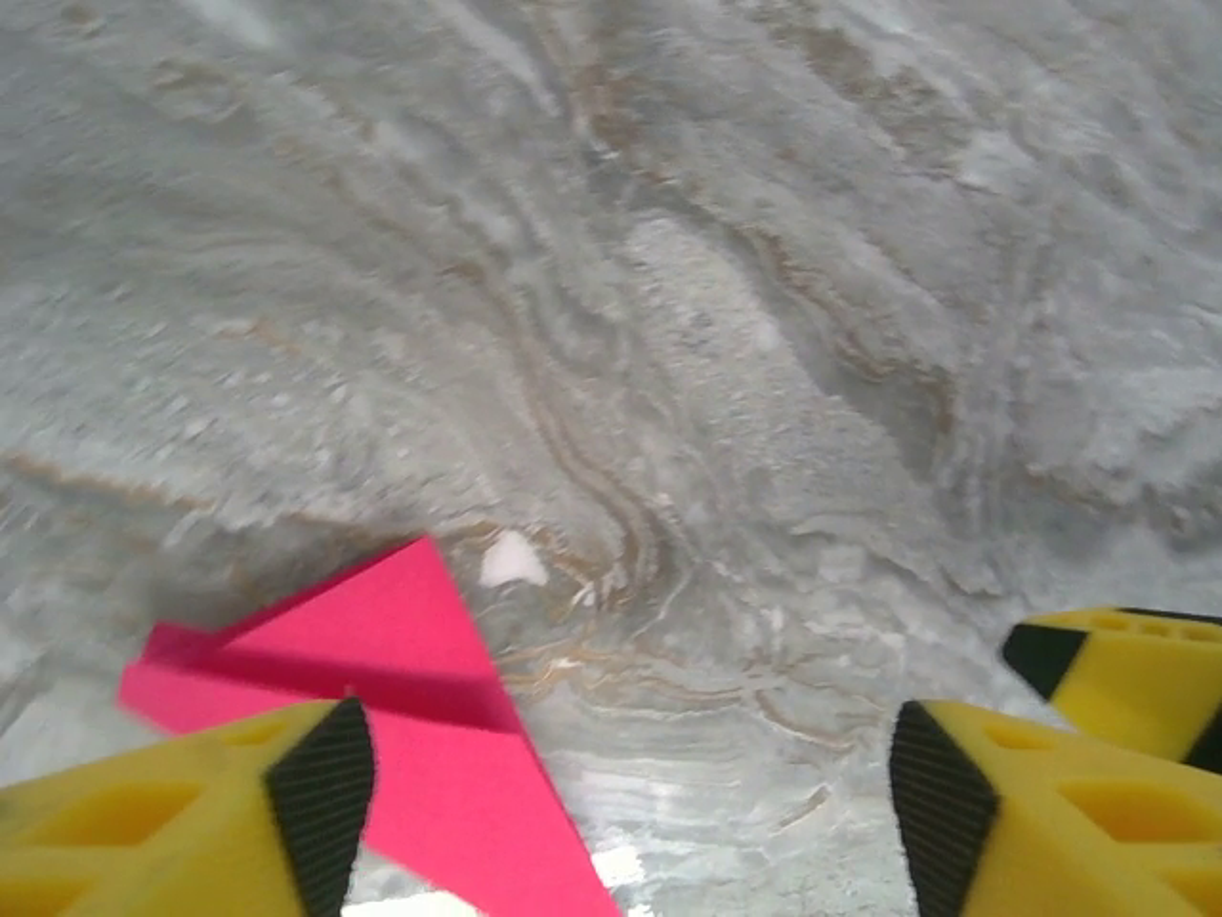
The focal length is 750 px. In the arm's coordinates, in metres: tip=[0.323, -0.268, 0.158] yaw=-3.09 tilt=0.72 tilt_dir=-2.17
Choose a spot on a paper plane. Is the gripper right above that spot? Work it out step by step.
Paper plane: at (468, 812)
Where the gripper would land: (411, 629)
Offset right in the picture ≈ 0.017 m
Offset up in the picture ≈ -0.053 m
Picture right, in the arm's axes = (cos(yaw), sin(yaw)) = (cos(-3.09), sin(-3.09)) = (-0.999, -0.052)
Picture up, in the arm's axes = (-sin(yaw), cos(yaw)) = (0.052, -0.999)
Move = offset right × picture right + offset up × picture up = 0.017 × (-0.999, -0.052) + (-0.053) × (0.052, -0.999) = (-0.020, 0.052) m
Goal = tip + move = (0.323, -0.268) + (-0.020, 0.052) = (0.303, -0.216) m
Length of the move = √((-0.020)² + 0.052²) = 0.056 m
Lined up (within 0.02 m)? 0.056 ≥ 0.02, so no
